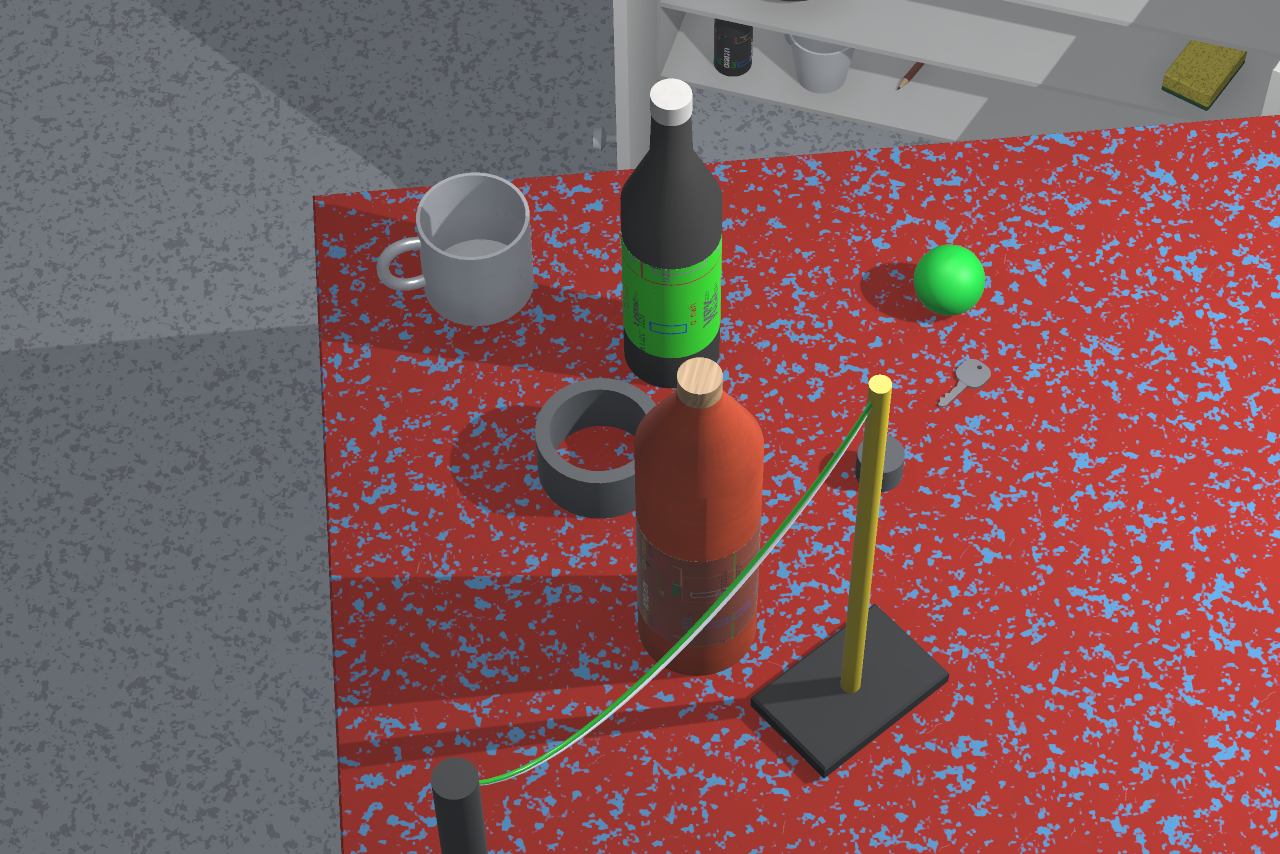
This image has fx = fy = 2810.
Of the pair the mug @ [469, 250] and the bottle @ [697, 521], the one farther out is the mug.
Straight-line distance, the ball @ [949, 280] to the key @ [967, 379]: 0.08 m.
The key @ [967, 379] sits 2.21 m from the camera.
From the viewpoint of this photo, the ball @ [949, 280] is 2.21 m away.
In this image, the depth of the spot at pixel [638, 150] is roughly 3.27 m.
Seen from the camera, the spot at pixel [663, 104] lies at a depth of 1.99 m.
